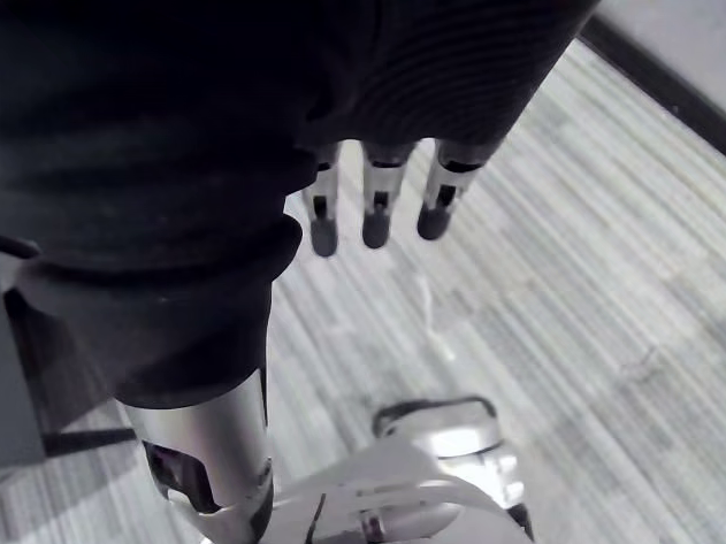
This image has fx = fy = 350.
Tell me the distance between the spot at pixel (557,378) and the spot at pixel (660,399).
Options: 13.5 centimeters | 8.1 centimeters
-> 13.5 centimeters
In this image, is the spot at pixel (557,378) over 22 centimeters away from the camera?
Options: No | Yes
-> Yes
distance from camera to the spot at pixel (674,32)?
Options: 55.5 centimeters | 119.3 centimeters
-> 55.5 centimeters
What's the camera's distance to the spot at pixel (290,247)?
Options: 22.8 centimeters | 6.6 centimeters | 12.2 centimeters | 42.6 centimeters
-> 6.6 centimeters
I need the actual distance from the spot at pixel (589,87) to the spot at pixel (674,32), not the on-screen one.
Options: 27.3 centimeters | 13.4 centimeters
-> 13.4 centimeters
Tell me how far into the scene the spot at pixel (660,399) sits, measured from the camera.
Options: 98.5 centimeters | 48.6 centimeters
-> 48.6 centimeters
